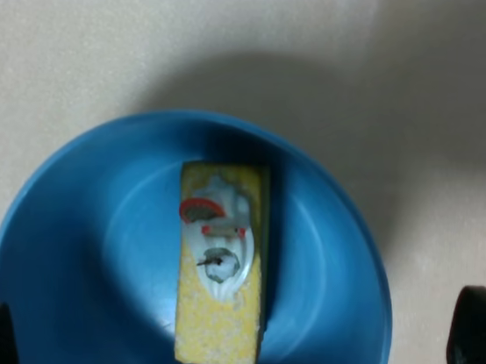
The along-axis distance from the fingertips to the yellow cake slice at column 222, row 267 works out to 3.6 centimetres.
